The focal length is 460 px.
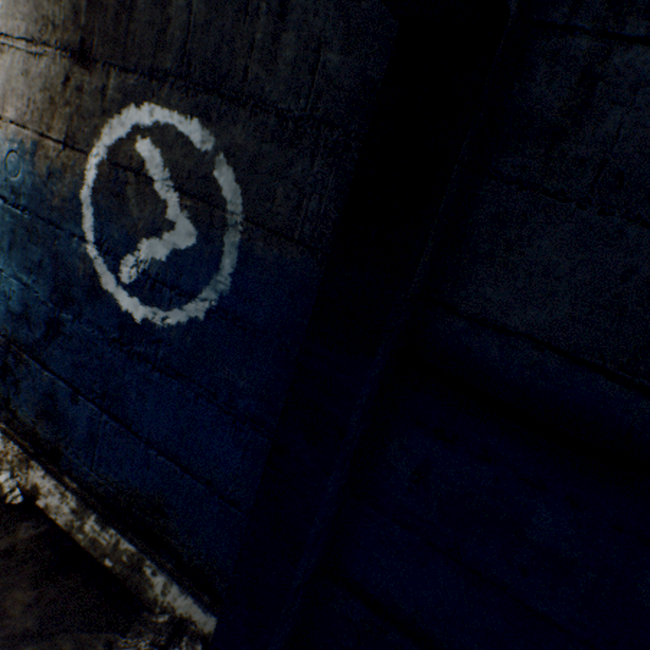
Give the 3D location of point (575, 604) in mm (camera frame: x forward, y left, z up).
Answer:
(1135, -646, -718)

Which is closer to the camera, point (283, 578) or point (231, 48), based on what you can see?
point (283, 578)

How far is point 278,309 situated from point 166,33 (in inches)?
39.2

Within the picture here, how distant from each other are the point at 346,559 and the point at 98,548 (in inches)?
46.9

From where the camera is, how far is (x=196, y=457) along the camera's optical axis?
69.8 inches

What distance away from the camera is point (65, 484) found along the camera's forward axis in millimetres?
2204

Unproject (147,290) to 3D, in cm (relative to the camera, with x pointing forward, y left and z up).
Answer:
(179, 66, 13)

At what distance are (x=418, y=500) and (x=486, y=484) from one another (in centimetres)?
21

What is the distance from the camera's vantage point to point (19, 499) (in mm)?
2237

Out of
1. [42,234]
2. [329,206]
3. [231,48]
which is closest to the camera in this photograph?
[329,206]

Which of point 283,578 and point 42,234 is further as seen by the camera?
point 42,234

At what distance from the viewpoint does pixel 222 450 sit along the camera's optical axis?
66.9 inches

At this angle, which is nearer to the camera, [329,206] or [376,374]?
[376,374]

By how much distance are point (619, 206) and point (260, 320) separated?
3.47ft

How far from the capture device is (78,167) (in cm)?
190

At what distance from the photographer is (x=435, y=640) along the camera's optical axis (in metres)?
1.35

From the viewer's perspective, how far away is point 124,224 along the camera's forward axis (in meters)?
1.81

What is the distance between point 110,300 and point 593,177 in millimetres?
1732

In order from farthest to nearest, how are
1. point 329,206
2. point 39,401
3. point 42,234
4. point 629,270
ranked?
point 39,401, point 42,234, point 329,206, point 629,270

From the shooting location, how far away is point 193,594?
6.07 feet

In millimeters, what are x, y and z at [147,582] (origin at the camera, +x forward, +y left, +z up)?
(1922, 713, -1049)

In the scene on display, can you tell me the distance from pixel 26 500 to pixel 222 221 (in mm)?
1708

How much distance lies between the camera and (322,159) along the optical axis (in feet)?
4.43
